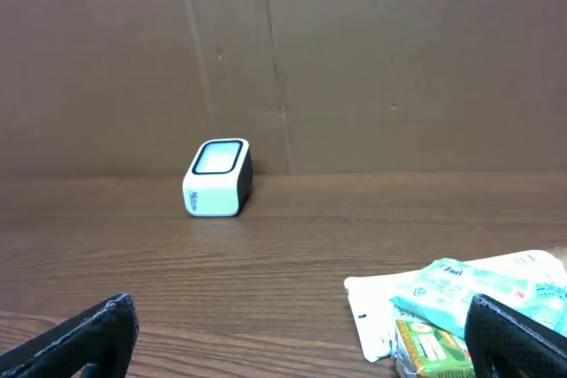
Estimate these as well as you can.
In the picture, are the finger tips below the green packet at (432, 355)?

no

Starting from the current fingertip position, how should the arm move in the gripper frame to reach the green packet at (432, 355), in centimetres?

right by 8.7; down by 12.3; forward by 8.6

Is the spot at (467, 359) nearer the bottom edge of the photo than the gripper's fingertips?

yes

